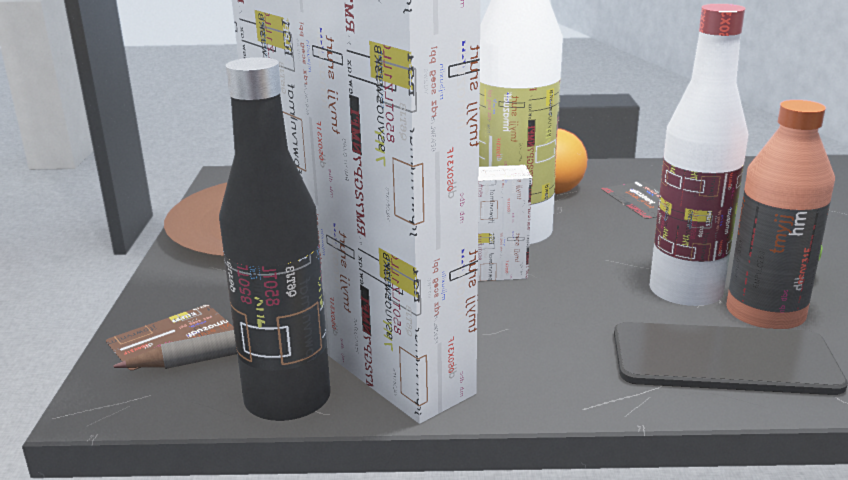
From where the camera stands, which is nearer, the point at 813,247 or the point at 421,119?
the point at 421,119

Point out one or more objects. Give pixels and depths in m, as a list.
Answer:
- marker (185,352): 0.615 m

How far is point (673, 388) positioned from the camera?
588 millimetres

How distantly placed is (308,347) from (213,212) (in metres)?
0.354

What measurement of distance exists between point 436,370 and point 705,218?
254mm

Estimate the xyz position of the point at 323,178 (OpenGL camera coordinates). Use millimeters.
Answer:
(-66, 40, -560)

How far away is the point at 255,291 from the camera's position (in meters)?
0.521

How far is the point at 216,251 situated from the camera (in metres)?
0.762

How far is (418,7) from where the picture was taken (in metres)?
0.444

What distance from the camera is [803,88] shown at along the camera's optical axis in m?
3.525

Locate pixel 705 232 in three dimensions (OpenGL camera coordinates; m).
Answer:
(0.218, 0.006, -0.660)

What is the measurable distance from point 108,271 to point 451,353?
7.044ft

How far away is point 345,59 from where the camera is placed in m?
0.500

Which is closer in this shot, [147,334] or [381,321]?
[381,321]

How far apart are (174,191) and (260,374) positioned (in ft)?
8.591

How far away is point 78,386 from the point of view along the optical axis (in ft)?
1.976

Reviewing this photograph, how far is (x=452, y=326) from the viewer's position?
546 mm

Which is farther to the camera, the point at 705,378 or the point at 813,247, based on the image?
the point at 813,247
